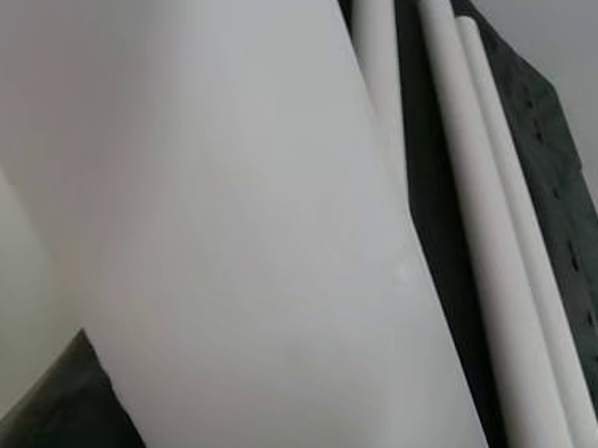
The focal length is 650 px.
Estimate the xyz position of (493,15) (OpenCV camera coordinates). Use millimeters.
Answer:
(194, -208, 639)

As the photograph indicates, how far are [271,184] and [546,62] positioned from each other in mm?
746

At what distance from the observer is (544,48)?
0.704m

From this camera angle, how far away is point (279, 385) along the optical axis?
0.211ft

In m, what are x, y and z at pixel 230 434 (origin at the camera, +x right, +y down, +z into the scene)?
(-0.007, 0.021, 0.064)

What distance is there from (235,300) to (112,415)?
0.056ft

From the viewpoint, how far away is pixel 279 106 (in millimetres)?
67

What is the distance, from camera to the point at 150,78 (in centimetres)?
6.4

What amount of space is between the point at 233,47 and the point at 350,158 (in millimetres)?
16

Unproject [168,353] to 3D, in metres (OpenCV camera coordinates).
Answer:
(-0.012, 0.012, 0.064)

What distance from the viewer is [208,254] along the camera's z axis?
63 mm

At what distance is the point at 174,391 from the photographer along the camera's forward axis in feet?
0.211

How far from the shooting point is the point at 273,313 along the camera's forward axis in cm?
6.4

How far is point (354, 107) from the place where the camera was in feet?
0.245

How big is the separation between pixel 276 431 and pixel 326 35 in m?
0.043

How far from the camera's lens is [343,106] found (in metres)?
0.072
